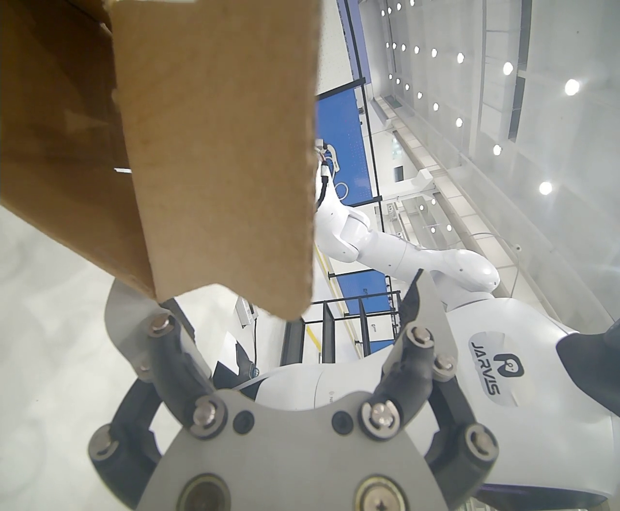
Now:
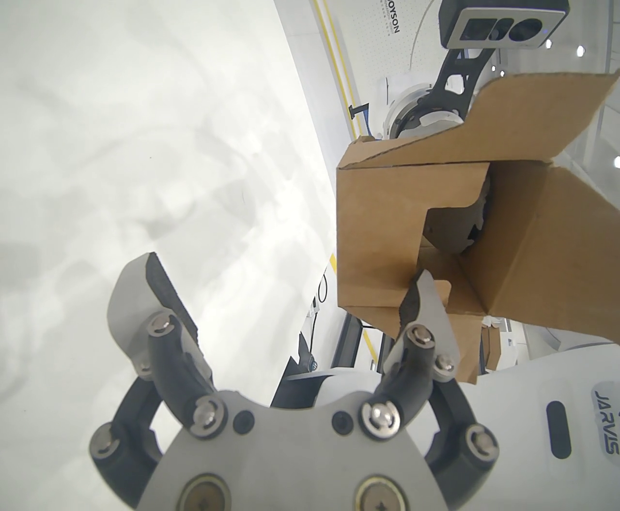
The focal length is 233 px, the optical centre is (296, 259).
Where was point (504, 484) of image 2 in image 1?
[416, 440]
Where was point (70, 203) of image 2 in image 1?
out of view
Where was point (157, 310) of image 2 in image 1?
on the gripper
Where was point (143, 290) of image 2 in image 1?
moved
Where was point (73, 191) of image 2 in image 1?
out of view
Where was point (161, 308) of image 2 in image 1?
on the gripper
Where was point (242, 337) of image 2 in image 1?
hidden
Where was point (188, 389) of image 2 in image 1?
on the gripper
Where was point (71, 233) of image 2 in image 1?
out of view
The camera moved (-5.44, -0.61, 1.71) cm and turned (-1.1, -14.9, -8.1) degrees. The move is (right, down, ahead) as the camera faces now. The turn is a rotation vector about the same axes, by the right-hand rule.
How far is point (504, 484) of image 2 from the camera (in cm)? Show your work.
In image 1: (416, 440)
Lens distortion: too large to triangulate
Estimated depth ≈ 25.9 cm
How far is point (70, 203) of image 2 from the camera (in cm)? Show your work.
In image 1: out of view, so can't triangulate
Estimated depth ≈ 18.0 cm
